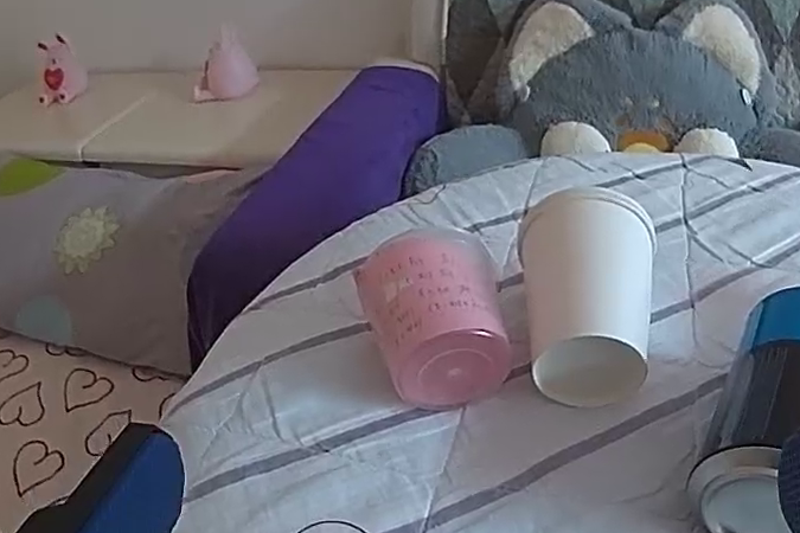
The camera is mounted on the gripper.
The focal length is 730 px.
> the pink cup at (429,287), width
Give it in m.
Roughly 0.059 meters.
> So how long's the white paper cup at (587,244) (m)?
Roughly 0.110 meters.
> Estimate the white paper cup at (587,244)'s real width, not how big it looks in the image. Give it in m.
Roughly 0.059 meters.
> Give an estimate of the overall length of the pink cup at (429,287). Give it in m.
Roughly 0.086 meters.
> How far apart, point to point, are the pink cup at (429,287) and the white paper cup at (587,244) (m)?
Roughly 0.078 meters.
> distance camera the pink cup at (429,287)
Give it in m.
Roughly 0.331 meters.
